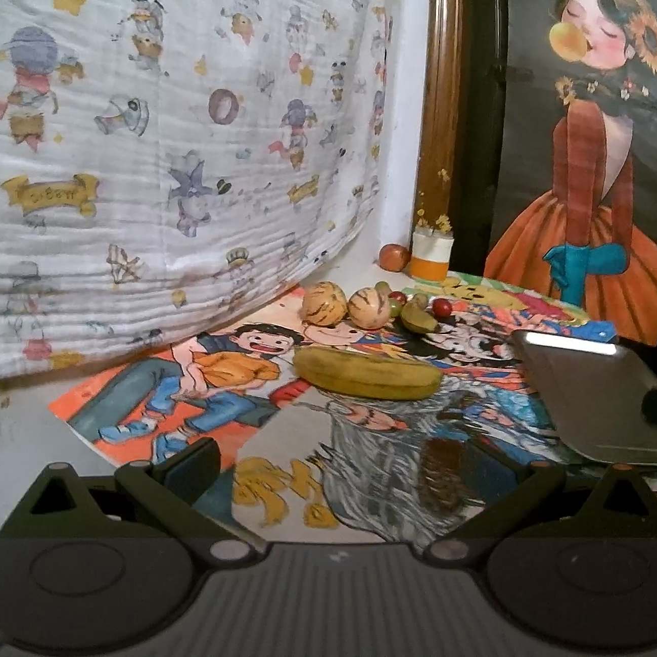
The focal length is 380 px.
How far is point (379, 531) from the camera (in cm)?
17.1
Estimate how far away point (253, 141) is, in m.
0.318
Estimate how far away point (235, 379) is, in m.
0.308
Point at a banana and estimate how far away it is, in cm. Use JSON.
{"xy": [345, 373], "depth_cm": 29.9}
